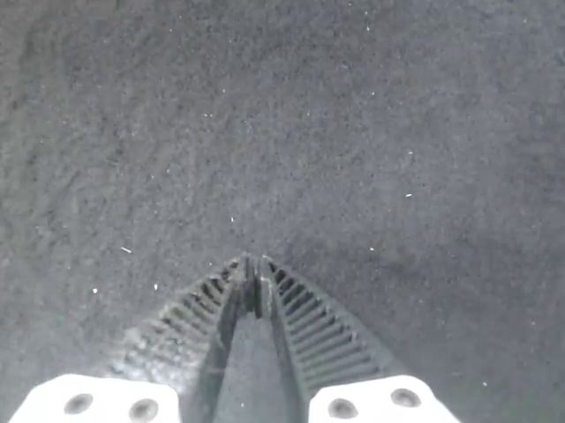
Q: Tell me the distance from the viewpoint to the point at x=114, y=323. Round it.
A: 15 cm
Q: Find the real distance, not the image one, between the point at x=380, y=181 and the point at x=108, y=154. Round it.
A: 10 cm
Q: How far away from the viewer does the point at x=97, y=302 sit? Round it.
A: 15 cm
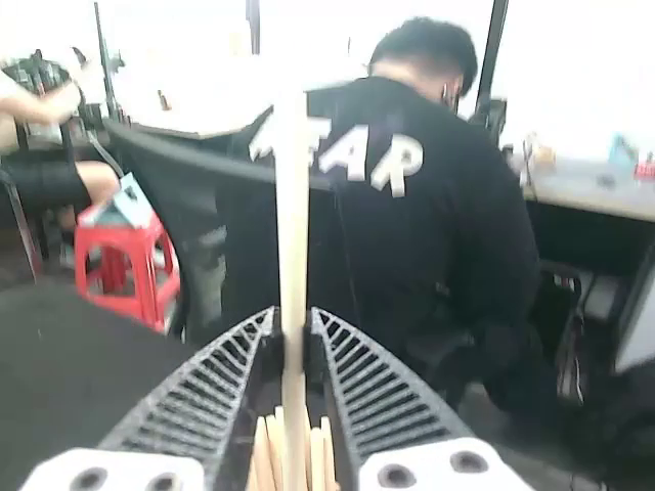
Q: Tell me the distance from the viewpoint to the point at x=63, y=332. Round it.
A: 52 cm
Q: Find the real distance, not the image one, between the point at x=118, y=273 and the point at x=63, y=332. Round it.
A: 131 cm
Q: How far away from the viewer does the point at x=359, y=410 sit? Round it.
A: 9 cm
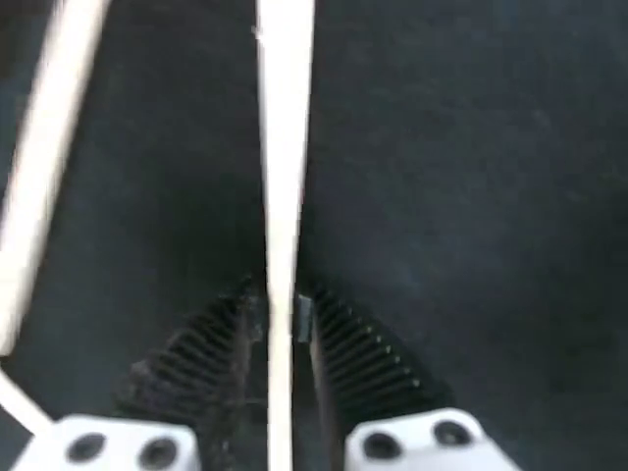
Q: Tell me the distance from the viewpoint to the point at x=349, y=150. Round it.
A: 10 cm
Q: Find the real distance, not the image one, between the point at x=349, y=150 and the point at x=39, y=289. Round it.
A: 10 cm
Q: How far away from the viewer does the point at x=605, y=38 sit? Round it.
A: 9 cm
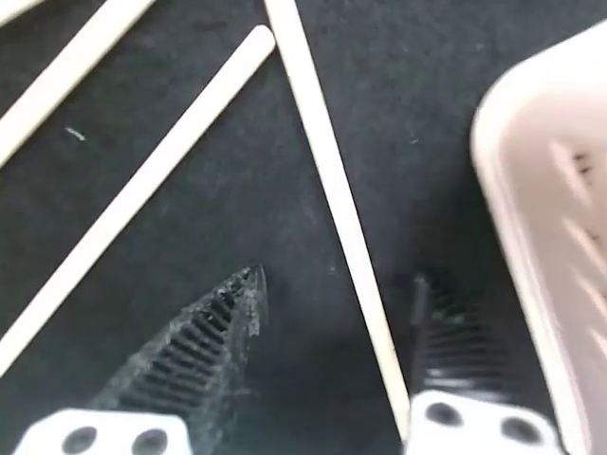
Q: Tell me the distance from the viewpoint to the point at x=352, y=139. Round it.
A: 11 cm
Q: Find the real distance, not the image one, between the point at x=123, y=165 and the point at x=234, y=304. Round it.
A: 4 cm
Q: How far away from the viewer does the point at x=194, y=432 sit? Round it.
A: 8 cm
